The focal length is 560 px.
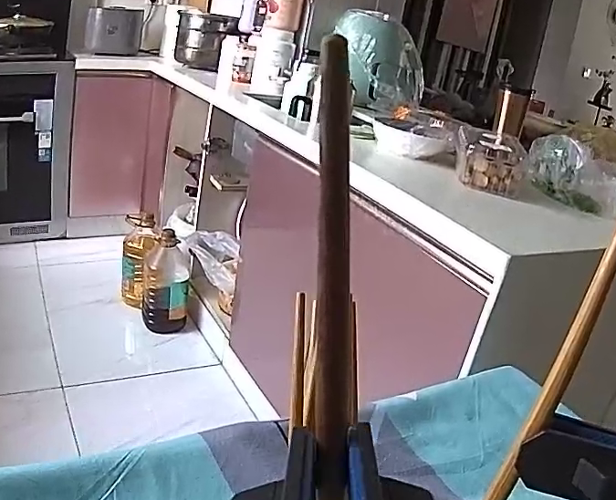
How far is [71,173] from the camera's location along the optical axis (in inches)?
87.14

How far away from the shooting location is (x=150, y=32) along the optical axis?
2.389 m

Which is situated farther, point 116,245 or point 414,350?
point 116,245

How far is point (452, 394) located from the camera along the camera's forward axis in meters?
0.535

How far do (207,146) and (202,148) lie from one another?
0.043 metres

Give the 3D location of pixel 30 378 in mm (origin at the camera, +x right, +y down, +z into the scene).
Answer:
(-814, 358, 1475)

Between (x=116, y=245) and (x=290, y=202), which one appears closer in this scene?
(x=290, y=202)

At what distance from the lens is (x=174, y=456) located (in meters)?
0.386

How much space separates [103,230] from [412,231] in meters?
1.833

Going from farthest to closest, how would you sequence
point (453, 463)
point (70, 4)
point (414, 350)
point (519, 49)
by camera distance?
point (519, 49), point (70, 4), point (414, 350), point (453, 463)

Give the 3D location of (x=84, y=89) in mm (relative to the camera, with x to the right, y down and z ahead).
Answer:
(-895, -655, 2081)

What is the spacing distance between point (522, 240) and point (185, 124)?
1441 millimetres

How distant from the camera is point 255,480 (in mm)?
385

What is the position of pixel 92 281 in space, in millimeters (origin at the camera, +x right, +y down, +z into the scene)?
(-823, 109, 2046)

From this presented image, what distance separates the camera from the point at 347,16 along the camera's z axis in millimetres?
1662

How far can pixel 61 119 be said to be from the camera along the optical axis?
2082mm

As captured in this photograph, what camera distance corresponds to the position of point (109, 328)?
1.787m

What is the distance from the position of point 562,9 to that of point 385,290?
394.1cm

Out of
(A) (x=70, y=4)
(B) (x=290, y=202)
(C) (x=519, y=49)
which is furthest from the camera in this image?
(C) (x=519, y=49)

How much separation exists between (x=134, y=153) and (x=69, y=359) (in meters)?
1.045

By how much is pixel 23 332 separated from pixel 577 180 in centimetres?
165.0

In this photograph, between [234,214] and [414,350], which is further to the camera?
[234,214]

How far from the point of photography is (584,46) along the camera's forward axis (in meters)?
3.949
